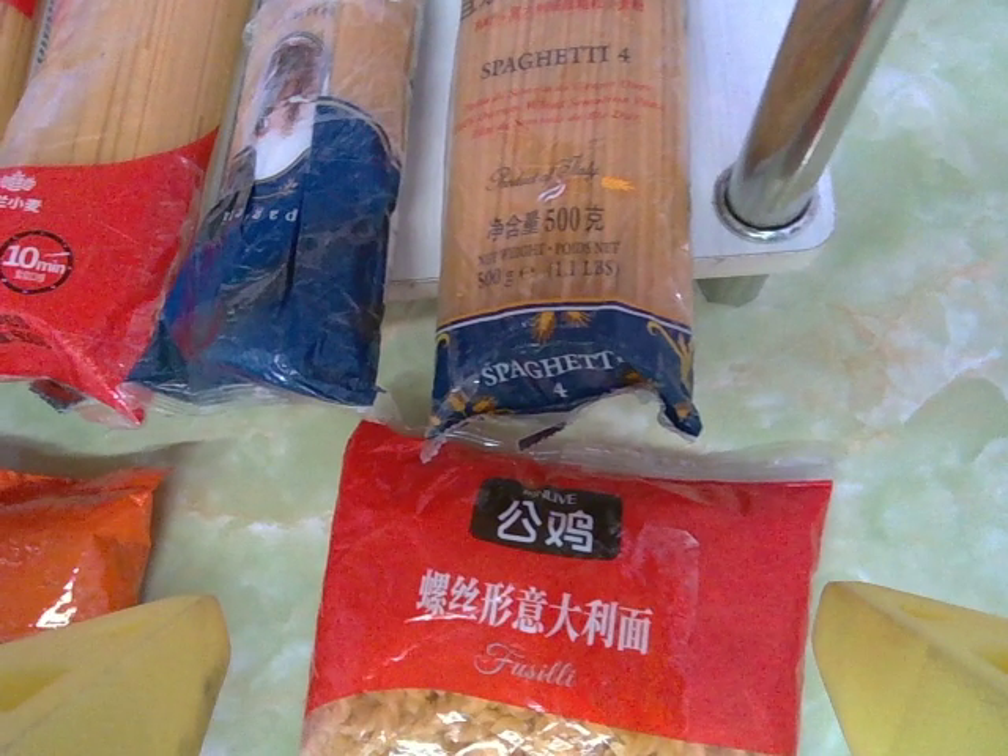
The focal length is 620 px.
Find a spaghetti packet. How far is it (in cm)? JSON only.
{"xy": [564, 314], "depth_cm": 15.9}
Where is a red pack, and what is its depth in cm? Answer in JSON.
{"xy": [526, 607], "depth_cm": 19.3}
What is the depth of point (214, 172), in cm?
22.0
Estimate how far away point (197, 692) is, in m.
0.086
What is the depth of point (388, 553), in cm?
20.9
